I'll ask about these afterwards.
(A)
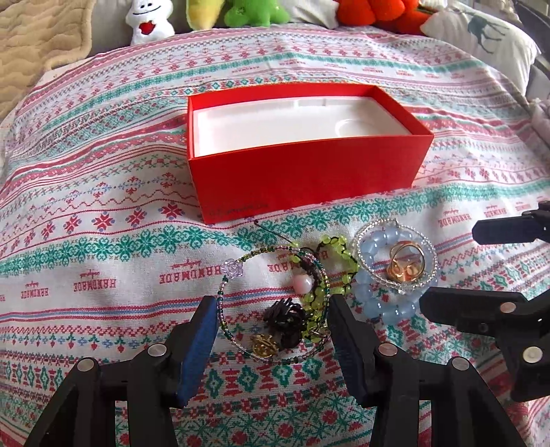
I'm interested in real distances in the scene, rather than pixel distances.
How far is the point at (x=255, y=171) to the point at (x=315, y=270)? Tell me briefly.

~7.1 centimetres

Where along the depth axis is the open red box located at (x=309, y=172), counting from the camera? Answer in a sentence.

The camera is 16.1 centimetres from the open red box located at (x=309, y=172).

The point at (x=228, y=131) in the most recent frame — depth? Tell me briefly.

Estimated at 18.0 centimetres.

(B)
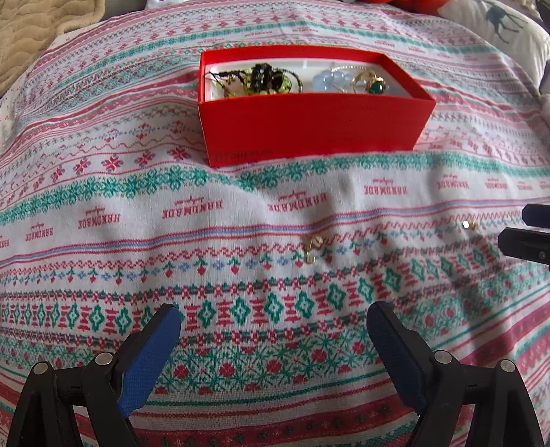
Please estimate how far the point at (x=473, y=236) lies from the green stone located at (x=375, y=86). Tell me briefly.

Straight line: 14.5 centimetres.

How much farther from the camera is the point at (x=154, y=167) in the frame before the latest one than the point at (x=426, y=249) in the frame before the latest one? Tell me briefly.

by 3.9 centimetres

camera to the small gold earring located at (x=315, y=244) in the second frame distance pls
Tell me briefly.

15.4 centimetres.

